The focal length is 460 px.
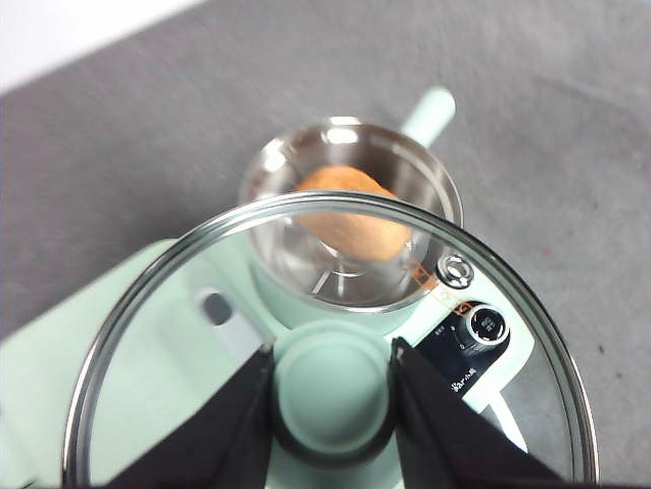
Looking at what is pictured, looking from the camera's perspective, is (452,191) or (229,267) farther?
(229,267)

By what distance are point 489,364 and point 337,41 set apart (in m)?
0.44

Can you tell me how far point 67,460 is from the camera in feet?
0.46

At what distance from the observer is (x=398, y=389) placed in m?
0.10

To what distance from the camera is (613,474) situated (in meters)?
0.39

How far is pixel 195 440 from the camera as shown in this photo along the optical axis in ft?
0.26

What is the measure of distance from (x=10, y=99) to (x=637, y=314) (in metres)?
0.70

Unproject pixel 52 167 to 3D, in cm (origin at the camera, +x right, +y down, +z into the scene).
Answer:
(-28.0, -7.9, 48.4)

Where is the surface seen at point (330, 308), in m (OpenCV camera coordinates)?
(0.003, 0.041, 0.294)

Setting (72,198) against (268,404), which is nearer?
(268,404)

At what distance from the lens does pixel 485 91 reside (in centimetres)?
57.8

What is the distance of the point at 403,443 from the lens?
0.344 feet

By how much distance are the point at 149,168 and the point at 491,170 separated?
1.225 feet

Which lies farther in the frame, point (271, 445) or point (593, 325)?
point (593, 325)

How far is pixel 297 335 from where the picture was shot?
11.5 cm

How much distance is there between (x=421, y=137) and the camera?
386 mm

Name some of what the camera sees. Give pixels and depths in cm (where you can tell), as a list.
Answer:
- orange-brown potato (354, 219)
- glass lid (172, 336)
- steamer (304, 297): 29.6 cm

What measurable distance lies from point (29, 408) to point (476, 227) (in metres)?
0.42
